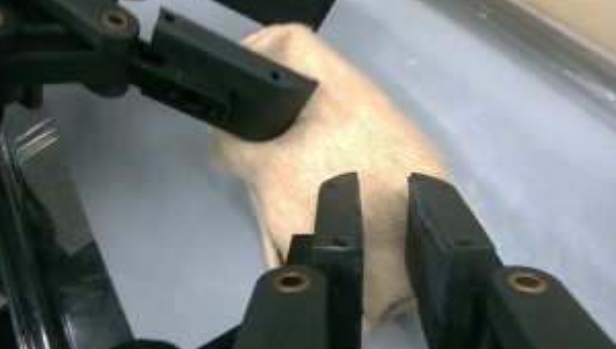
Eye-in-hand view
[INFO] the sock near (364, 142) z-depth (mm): 105
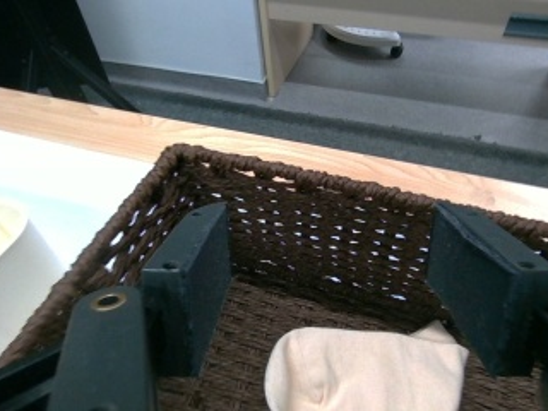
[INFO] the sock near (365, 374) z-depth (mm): 226
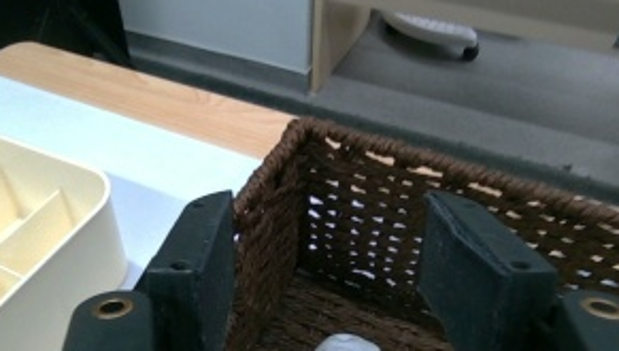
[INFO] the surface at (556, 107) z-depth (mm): 1565
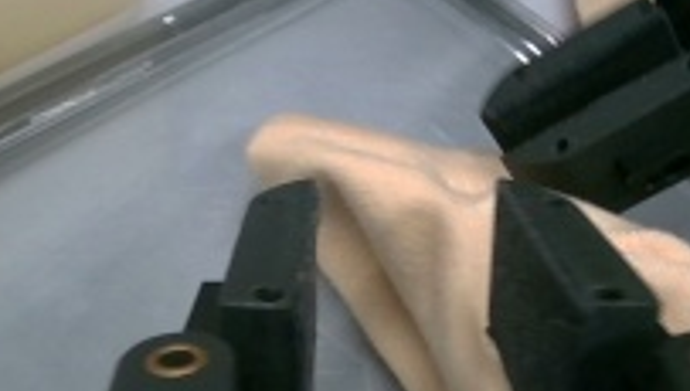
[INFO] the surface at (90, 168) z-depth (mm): 150
